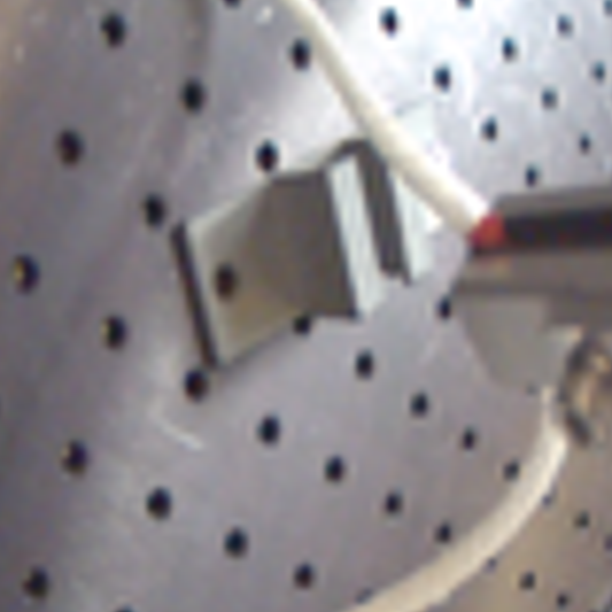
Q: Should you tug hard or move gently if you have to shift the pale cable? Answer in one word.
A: Gently
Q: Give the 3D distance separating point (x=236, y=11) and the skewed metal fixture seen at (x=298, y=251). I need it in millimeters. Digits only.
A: 50
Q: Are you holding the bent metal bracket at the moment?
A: No, the bracket is resting on the perforated metal surface and nothing is gripping it.
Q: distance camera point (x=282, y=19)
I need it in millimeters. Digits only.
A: 216
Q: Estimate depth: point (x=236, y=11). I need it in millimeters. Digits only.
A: 208
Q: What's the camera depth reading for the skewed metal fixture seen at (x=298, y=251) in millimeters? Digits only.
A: 211
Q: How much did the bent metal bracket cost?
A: Can't tell from a photo.
